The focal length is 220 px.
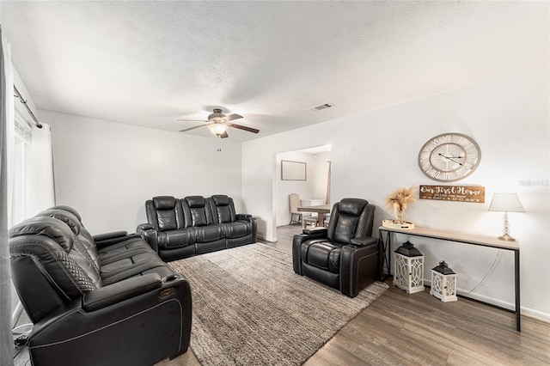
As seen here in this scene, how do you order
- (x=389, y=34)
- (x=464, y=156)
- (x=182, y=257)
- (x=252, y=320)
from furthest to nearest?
(x=182, y=257) > (x=464, y=156) > (x=252, y=320) > (x=389, y=34)

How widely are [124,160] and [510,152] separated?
19.4 feet

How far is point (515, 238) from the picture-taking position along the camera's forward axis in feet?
7.70

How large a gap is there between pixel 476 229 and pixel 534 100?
58.0 inches

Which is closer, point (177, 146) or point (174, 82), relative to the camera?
point (174, 82)

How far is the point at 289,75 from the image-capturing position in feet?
7.66

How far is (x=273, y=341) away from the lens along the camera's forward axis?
1.91 m

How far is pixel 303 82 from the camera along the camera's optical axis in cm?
252

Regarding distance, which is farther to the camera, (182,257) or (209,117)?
(182,257)

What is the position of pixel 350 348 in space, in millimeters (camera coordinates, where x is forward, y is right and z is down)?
(1836, 633, 1392)

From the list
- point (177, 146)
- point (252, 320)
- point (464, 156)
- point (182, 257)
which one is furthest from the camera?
point (177, 146)

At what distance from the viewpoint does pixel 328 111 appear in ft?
11.5

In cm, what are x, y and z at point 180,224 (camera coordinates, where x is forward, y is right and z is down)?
(450, -196, 86)

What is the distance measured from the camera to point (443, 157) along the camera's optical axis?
2.81 metres

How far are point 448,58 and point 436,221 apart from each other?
1.94 m

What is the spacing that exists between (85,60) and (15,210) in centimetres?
198

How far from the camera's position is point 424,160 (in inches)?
117

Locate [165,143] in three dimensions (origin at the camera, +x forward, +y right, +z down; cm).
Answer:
(484, -243, -89)

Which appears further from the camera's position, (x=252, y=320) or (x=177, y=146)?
(x=177, y=146)

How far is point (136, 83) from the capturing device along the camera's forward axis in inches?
99.7

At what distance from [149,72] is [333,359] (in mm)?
3147

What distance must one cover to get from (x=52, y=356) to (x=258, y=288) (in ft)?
6.41

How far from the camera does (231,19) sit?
1.53 metres
